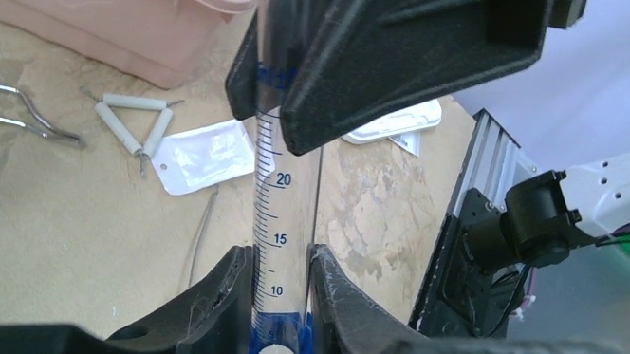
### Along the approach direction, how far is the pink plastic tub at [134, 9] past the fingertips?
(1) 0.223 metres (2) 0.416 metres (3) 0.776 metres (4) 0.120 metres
1

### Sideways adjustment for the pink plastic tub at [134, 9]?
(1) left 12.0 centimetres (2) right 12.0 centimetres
1

